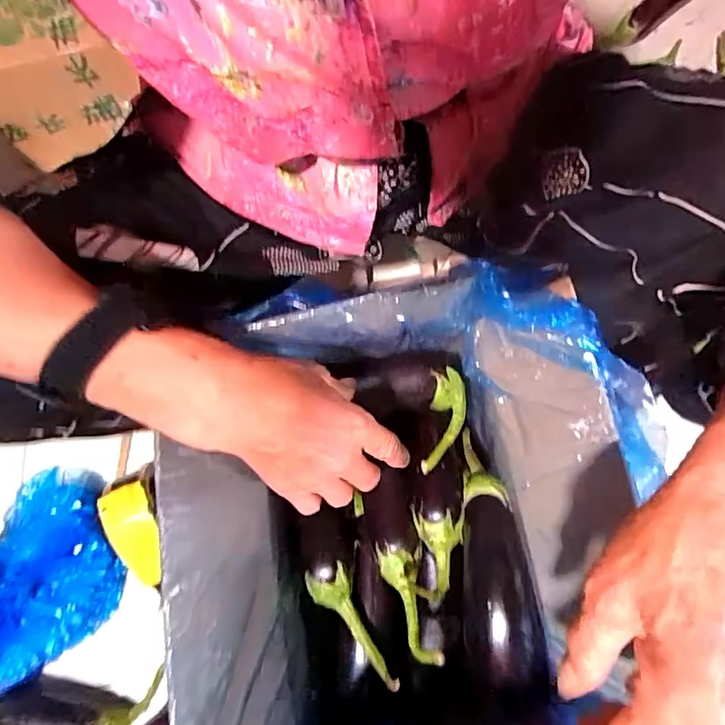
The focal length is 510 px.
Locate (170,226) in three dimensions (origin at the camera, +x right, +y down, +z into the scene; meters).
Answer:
(-0.148, -0.106, 0.419)

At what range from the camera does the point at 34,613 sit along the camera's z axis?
0.58 meters

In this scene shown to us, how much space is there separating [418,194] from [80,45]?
21.54 inches

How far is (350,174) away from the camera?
39.5 centimetres

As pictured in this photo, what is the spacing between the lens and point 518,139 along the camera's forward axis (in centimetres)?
42.3

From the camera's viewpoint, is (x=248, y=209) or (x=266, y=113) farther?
(x=248, y=209)

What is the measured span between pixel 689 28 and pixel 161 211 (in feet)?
3.00

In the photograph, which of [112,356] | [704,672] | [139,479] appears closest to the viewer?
[704,672]

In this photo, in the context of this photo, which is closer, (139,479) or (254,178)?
(254,178)

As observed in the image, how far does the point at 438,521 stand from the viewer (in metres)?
0.38

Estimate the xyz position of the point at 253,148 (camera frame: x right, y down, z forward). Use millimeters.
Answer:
(-67, -136, 337)

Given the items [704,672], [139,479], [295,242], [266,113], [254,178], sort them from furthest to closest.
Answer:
[139,479], [295,242], [254,178], [266,113], [704,672]

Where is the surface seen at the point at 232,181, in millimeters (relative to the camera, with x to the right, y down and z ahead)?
(-100, -144, 421)

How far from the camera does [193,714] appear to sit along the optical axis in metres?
0.29

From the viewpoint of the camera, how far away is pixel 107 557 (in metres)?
0.64

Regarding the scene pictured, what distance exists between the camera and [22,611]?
56.7 cm

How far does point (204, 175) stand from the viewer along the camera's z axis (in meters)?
0.42

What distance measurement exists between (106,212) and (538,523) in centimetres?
38.0

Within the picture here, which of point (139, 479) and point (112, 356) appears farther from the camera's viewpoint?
point (139, 479)

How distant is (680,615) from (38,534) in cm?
65.3

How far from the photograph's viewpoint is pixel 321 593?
1.276 ft

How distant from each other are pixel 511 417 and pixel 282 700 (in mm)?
246

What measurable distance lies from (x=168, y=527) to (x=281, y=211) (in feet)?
0.88
